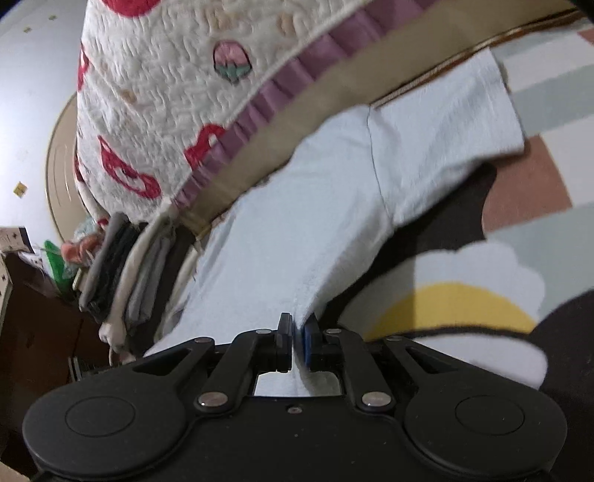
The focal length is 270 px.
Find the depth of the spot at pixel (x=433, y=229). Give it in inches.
7.2 inches
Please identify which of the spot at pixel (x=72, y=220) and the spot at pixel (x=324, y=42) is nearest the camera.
the spot at pixel (x=324, y=42)
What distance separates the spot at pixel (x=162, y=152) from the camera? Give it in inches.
20.3 inches
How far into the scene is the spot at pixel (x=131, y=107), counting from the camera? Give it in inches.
16.5 inches
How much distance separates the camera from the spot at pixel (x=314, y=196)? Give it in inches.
12.8 inches
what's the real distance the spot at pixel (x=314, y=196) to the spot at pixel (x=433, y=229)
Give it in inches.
6.7 inches
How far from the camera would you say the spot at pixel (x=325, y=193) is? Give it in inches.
12.1 inches
